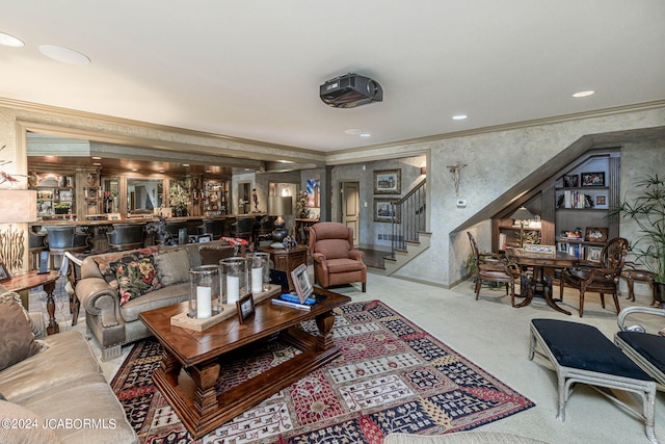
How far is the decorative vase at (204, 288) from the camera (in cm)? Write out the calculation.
Opposite edges: (204, 265), (204, 319)
True span ≈ 38.7 cm
Span in the image = 319 − 265 = 54 px
Focal length ≈ 310 px
Depth = focal length × true span ÷ span in the image = 310 × 38.7 ÷ 54 = 222.2 cm
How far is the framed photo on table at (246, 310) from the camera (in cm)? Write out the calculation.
Opposite edges: (250, 292), (240, 324)
True span ≈ 24.0 cm
Span in the image = √((250 − 240)² + (324 − 292)²) = 34 px
Depth = focal length × true span ÷ span in the image = 310 × 24.0 ÷ 34 = 218.8 cm
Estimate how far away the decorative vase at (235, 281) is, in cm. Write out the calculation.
Opposite edges: (232, 256), (235, 305)
True span ≈ 38.8 cm
Span in the image = √((235 − 232)² + (305 − 256)²) = 49 px
Depth = focal length × true span ÷ span in the image = 310 × 38.8 ÷ 49 = 245.5 cm
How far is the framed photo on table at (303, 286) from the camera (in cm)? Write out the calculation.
Opposite edges: (295, 268), (305, 302)
True span ≈ 31.5 cm
Span in the image = √((305 − 295)² + (302 − 268)²) = 35 px
Depth = focal length × true span ÷ span in the image = 310 × 31.5 ÷ 35 = 279.0 cm
